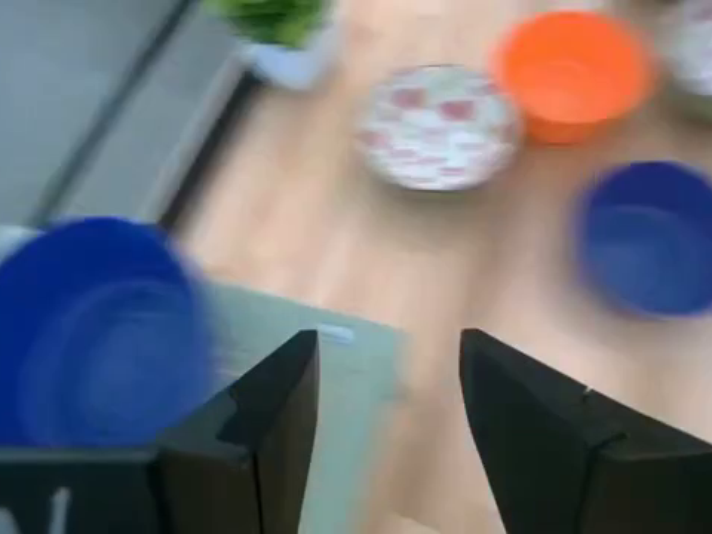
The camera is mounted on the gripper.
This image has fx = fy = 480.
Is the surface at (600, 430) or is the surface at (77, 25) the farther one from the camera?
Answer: surface at (77, 25)
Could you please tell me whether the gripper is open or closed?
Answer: It is open.
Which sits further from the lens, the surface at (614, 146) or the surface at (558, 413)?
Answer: surface at (614, 146)
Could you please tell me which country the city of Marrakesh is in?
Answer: Morocco
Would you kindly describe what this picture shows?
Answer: A blurry view past two dark gripper fingers shows blue and orange bowls, a round item with a red and white pattern, and a green plant in a white pot on a light wooden surface.
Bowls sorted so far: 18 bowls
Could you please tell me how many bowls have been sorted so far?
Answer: 18 bowls
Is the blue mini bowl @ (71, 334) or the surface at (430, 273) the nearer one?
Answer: blue mini bowl @ (71, 334)
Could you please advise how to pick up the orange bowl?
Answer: Grip it gently by the rim.
